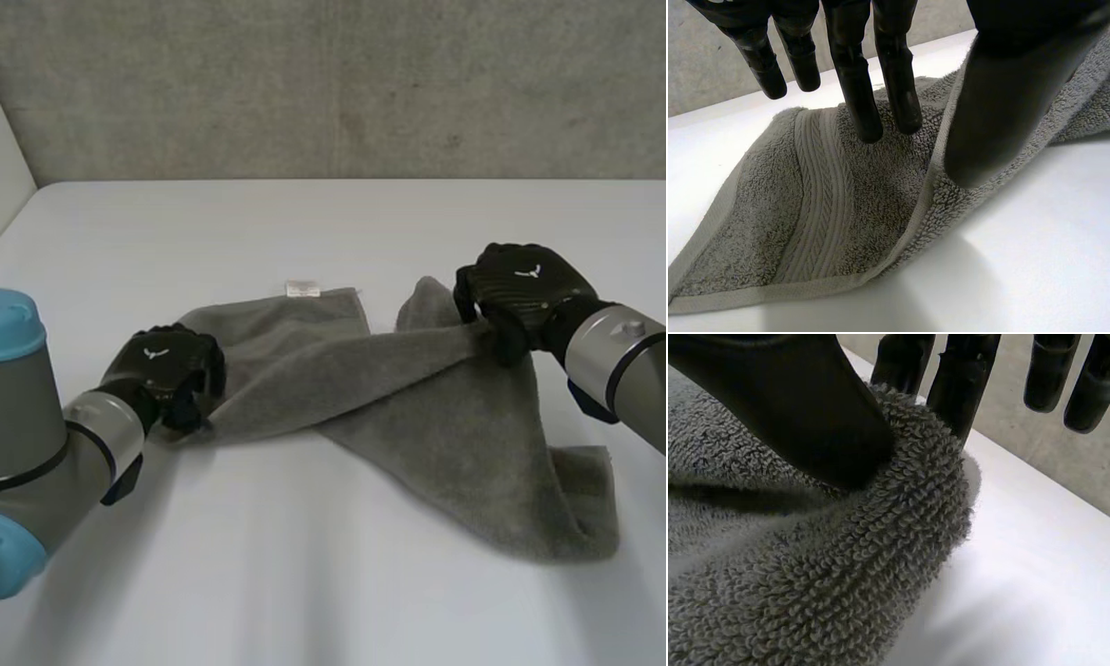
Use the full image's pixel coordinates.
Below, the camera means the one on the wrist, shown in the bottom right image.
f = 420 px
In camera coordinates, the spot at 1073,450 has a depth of 62 centimetres.
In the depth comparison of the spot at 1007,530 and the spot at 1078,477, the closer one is the spot at 1007,530.
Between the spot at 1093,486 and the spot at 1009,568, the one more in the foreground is the spot at 1009,568.
